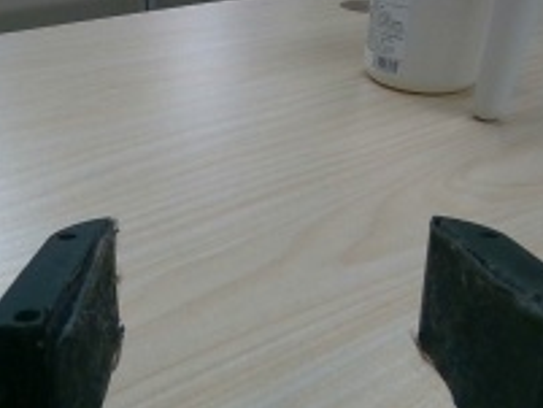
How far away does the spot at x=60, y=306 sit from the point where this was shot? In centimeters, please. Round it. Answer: 7
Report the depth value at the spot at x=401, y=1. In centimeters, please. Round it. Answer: 33
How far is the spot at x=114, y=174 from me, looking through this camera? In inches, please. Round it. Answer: 10
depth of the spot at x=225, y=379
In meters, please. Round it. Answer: 0.16
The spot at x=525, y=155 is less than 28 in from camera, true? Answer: Yes
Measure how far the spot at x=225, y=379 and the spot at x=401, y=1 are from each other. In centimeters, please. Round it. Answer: 25
